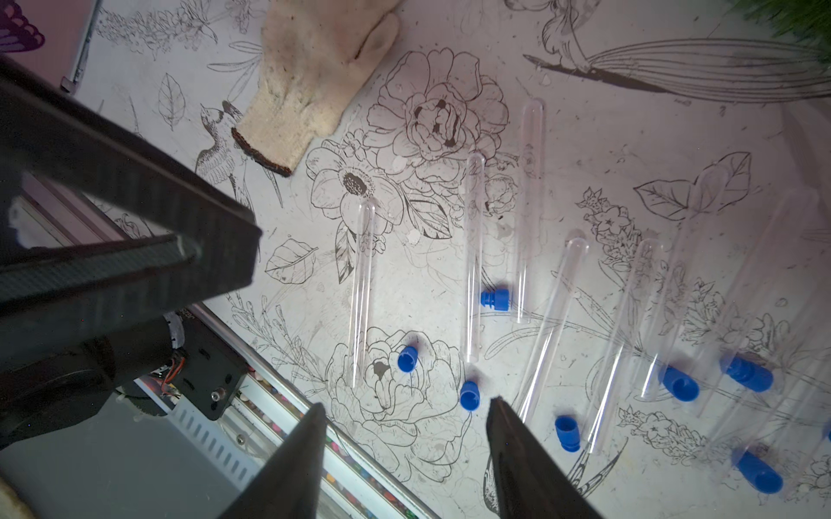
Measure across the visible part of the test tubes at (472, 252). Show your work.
True size ≈ 15.5 cm
Edges: (470, 362), (475, 153)
Size in pixels = √((475 - 470)² + (362 - 153)²) = 209 px
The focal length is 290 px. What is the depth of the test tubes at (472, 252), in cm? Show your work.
Depth = focal length · true size / size in pixels = 290 · 15.5 / 209 = 21.5 cm
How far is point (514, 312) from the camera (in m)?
0.229
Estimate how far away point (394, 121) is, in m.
0.239
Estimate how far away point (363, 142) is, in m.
0.246
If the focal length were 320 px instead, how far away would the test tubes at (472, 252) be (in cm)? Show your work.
Depth = focal length · true size / size in pixels = 320 · 15.5 / 209 = 23.7 cm
